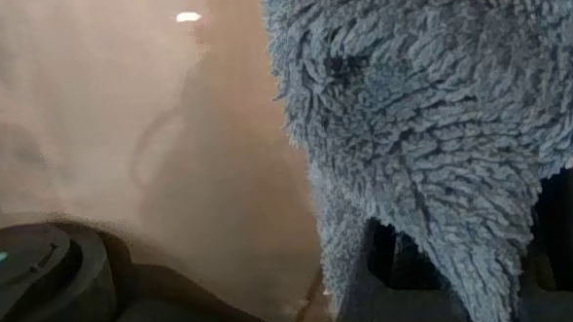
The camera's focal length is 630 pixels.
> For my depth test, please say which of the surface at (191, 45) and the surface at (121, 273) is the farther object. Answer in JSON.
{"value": "surface at (121, 273)"}
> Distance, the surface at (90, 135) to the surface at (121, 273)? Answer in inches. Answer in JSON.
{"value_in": 5.1}
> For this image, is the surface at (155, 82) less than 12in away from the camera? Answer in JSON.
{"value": false}
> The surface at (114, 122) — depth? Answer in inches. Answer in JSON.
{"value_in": 20.8}
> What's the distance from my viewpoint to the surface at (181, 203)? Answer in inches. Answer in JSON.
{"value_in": 21.8}
